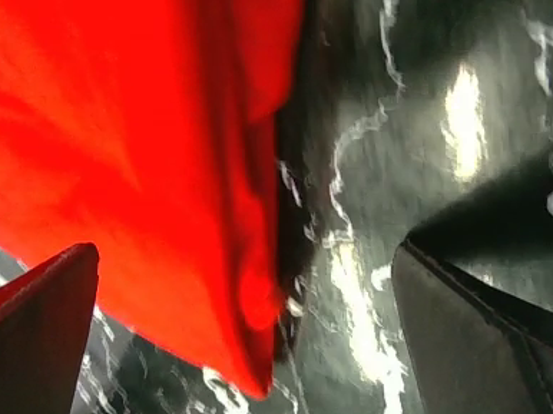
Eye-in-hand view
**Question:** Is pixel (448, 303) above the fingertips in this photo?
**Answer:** no

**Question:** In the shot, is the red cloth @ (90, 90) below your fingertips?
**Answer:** no

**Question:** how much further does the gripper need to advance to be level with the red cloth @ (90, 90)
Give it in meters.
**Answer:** 0.053 m

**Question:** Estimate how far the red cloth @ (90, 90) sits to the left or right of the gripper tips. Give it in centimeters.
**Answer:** left 4.8 cm

